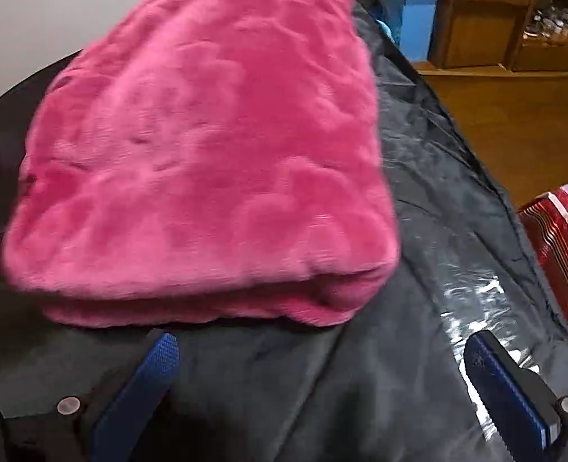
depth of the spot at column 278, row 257 roughly 14.6 cm
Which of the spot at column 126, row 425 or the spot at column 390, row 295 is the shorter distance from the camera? the spot at column 126, row 425
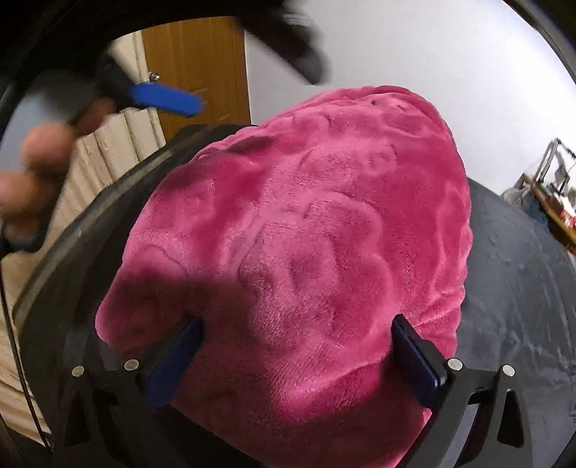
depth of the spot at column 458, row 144 roughly 104.0 cm
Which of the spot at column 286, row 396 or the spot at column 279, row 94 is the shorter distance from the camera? the spot at column 286, row 396
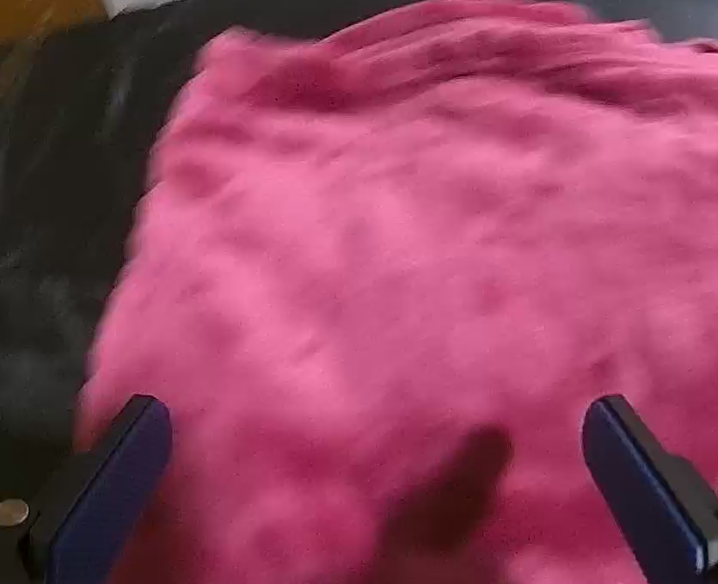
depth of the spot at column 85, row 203 roughly 28.6 cm
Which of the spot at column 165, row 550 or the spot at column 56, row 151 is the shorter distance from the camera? the spot at column 165, row 550
